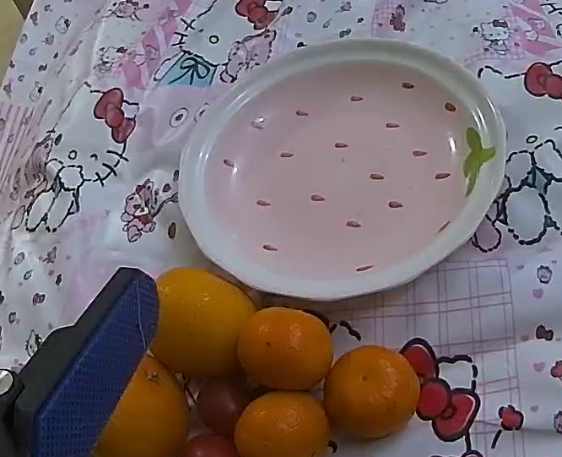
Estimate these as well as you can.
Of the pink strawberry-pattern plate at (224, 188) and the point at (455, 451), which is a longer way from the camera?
The pink strawberry-pattern plate at (224, 188).
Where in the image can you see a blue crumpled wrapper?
Not in the image.
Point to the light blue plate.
Not found.
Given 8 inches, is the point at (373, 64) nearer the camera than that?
No.
